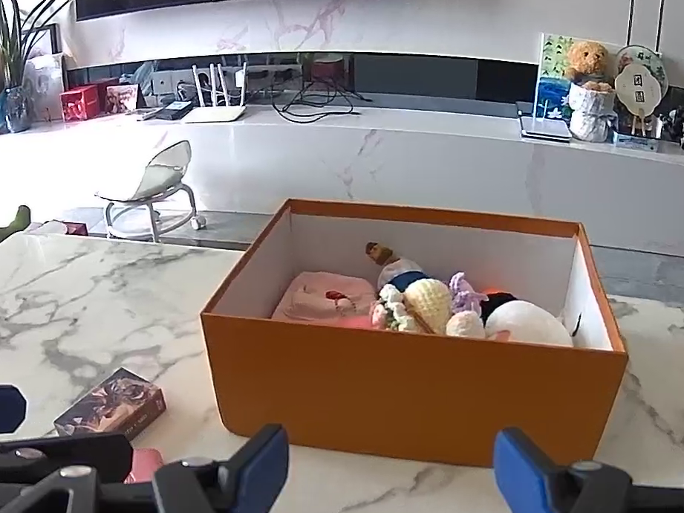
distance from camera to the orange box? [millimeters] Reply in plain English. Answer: 385 mm.
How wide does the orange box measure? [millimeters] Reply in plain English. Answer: Around 286 mm, I'd say.
